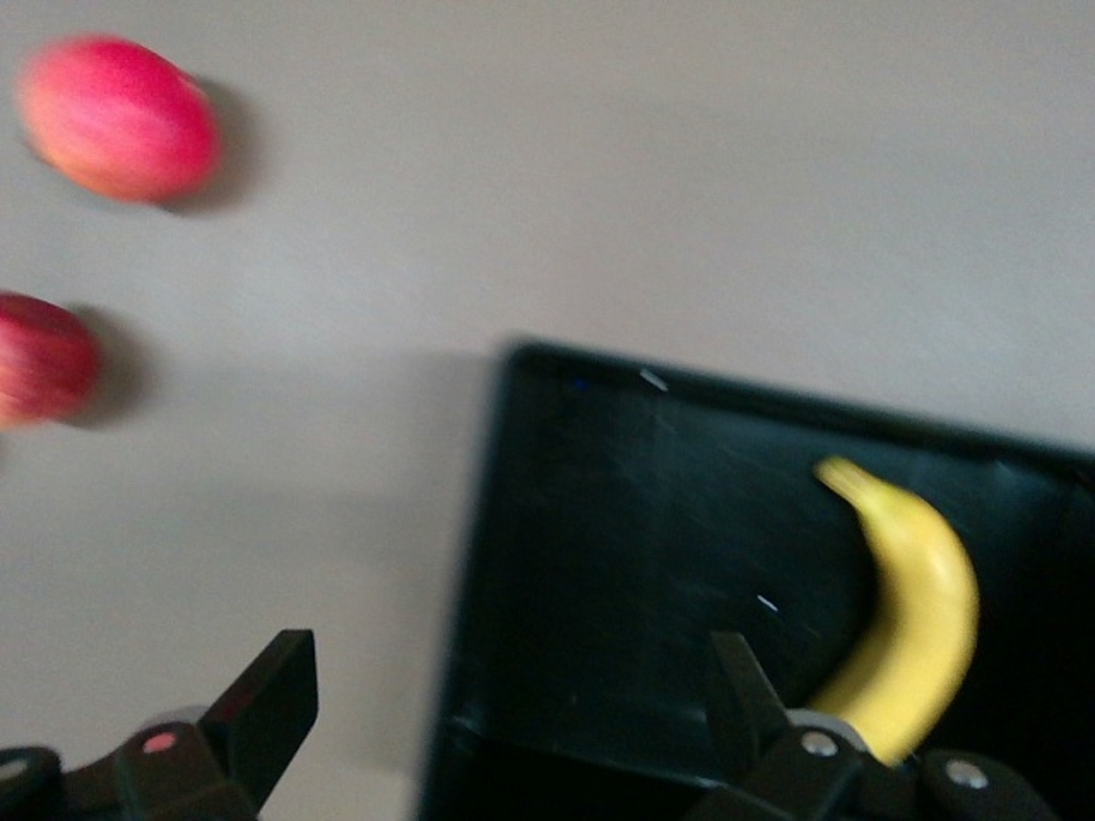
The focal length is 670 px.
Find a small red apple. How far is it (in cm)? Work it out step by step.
Pixel: (47, 349)
Endpoints: (50, 303), (50, 418)
Size in the image = 418 - 303 = 115 px
Physical size ≈ 6.2 cm
Distance = focal length × physical size / size in the image = 670 × 6.2 / 115 = 36.1 cm
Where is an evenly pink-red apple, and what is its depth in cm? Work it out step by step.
Pixel: (115, 118)
Endpoints: (76, 182), (159, 57)
Size in the image = √((159 - 76)² + (182 - 57)²) = 150 px
Physical size ≈ 7.2 cm
Distance = focal length × physical size / size in the image = 670 × 7.2 / 150 = 32.2 cm
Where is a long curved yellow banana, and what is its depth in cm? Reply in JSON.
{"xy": [892, 691], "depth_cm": 32.8}
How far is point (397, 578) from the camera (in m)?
0.383
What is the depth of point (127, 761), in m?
0.100
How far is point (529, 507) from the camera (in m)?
0.372
